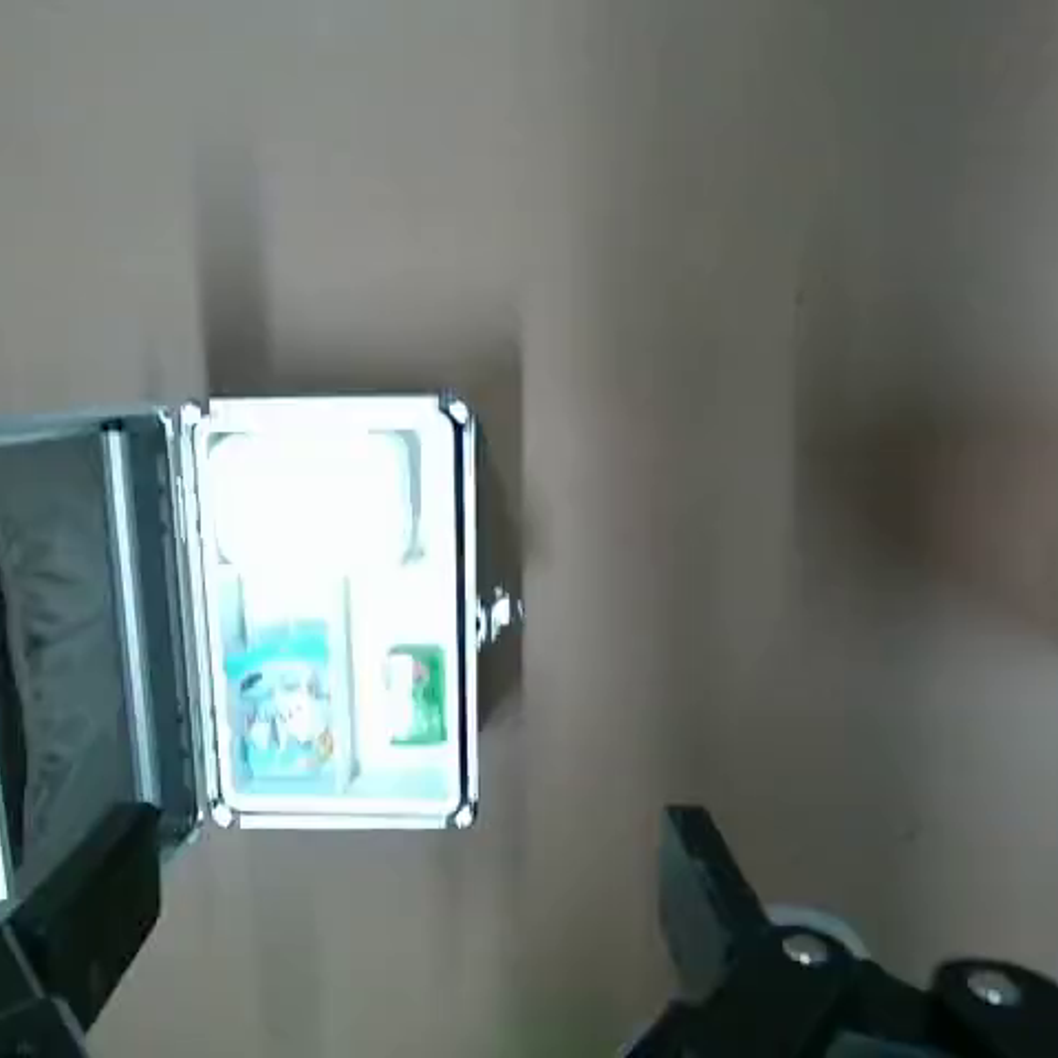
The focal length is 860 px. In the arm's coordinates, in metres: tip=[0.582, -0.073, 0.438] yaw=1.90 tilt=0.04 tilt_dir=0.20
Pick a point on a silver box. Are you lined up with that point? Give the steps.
Silver box: at (329, 607)
Spot straight below the gripper: (458, 530)
Gap right in the picture ≈ -0.079 m
Gap up in the picture ≈ -0.049 m
Picture right, in the arm's axes = (cos(yaw), sin(yaw)) = (cos(1.90), sin(1.90)) = (-0.323, 0.946)
Picture up, in the arm's axes = (-sin(yaw), cos(yaw)) = (-0.946, -0.323)
Move = gap right · picture right + gap up · picture up = -0.079 · (-0.323, 0.946) + (-0.049) · (-0.946, -0.323) = (0.072, -0.059) m
Goal = tip + move = (0.582, -0.073) + (0.072, -0.059) = (0.654, -0.132) m
Distance to move = √(0.072² + (-0.059)²) = 0.093 m
Lined up (within 0.02 m)? 0.093 ≥ 0.02, so no
